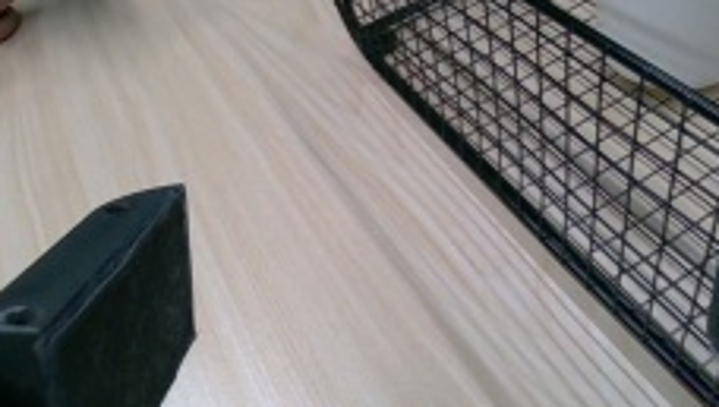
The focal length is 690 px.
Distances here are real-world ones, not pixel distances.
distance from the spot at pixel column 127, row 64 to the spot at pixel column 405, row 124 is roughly 18.5 centimetres
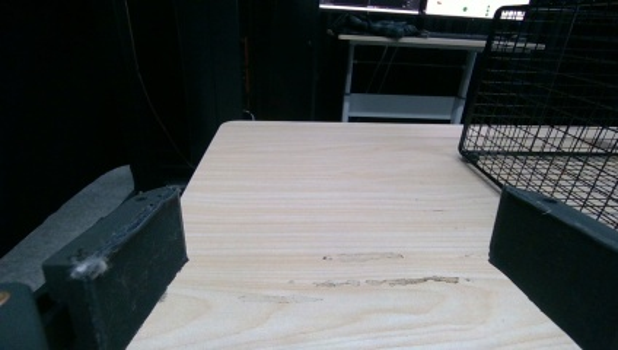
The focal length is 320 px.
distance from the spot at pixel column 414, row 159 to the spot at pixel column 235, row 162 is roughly 21.5 centimetres
